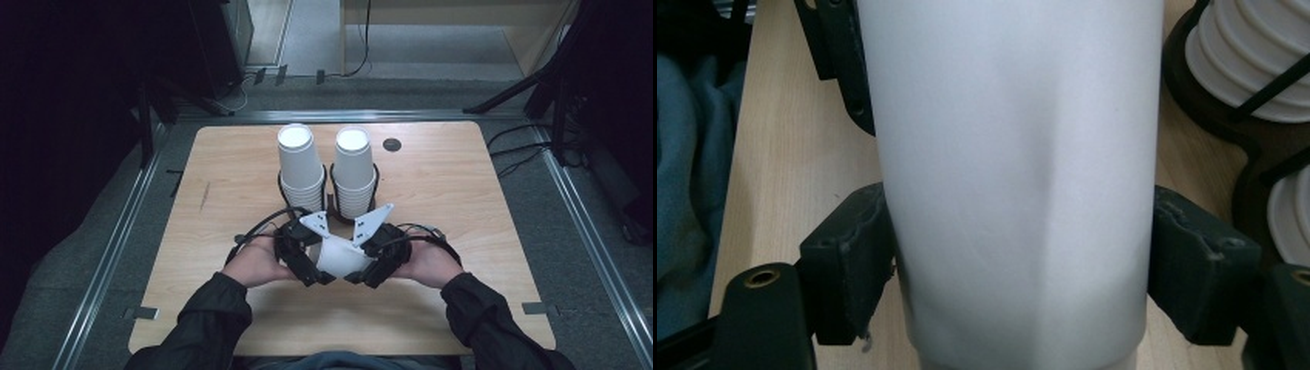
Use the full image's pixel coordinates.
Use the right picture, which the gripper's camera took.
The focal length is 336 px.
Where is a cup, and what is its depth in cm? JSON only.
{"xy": [1012, 154], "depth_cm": 6.0}
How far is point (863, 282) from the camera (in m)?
0.071
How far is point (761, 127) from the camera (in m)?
0.202
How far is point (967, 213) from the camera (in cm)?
6.4
